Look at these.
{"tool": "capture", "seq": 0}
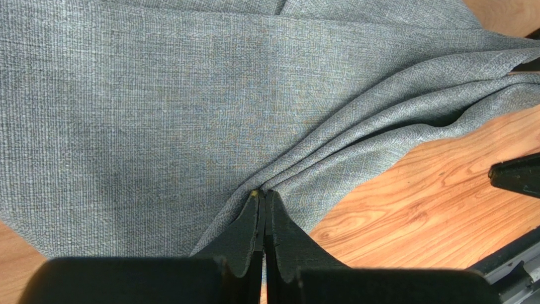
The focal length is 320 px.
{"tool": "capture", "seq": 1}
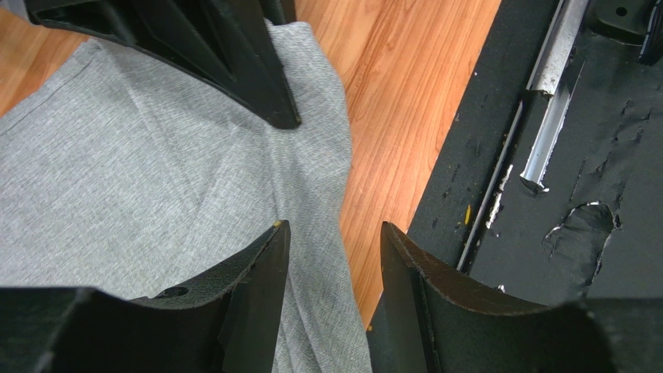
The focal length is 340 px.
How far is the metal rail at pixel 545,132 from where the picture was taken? 19.7cm or so.
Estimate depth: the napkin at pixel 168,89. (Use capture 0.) 13.0cm, roughly.
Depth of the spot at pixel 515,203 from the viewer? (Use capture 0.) Estimated at 24.5cm.
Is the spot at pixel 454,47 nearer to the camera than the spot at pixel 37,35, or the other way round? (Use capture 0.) The spot at pixel 37,35 is the nearer one.
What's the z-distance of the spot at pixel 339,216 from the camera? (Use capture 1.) Its depth is about 19.4cm.
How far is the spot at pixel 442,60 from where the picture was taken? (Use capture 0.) Approximately 16.4cm.
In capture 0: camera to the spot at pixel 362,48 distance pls That's 15.9cm.
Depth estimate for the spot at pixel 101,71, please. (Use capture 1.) About 22.2cm.
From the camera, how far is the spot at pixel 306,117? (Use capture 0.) Around 15.3cm.
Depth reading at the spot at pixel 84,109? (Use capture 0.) That's 12.0cm.
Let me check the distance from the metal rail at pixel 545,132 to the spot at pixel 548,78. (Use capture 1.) approx 3.4cm
